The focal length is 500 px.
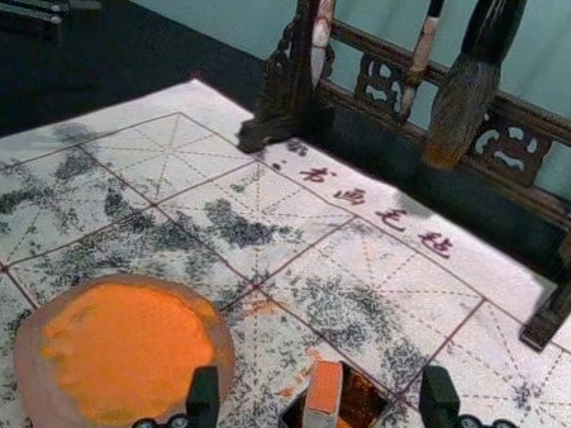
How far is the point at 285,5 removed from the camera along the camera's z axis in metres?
0.523

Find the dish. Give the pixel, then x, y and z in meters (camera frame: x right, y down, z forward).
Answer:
(36, 393), at (-0.105, 0.075, 0.209)

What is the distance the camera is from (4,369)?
0.760 ft

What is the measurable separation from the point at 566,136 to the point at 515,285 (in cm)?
9.9

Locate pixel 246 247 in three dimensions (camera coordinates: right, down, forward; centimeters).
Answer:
(-2.5, 2.1, 31.6)

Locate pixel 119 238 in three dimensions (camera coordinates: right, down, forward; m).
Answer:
(-0.102, 0.015, 0.309)

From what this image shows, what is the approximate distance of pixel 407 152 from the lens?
0.429 metres

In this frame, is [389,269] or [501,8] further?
[389,269]

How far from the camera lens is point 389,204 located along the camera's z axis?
36.6 cm

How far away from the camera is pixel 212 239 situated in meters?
0.317

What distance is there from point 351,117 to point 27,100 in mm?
287

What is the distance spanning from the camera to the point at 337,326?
27.1 cm

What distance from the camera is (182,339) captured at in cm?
23.5

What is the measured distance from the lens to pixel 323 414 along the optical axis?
140mm

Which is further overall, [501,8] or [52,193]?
[52,193]

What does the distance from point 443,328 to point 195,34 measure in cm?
47.6

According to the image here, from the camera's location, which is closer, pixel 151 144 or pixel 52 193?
pixel 52 193

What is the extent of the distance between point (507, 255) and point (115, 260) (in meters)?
0.253
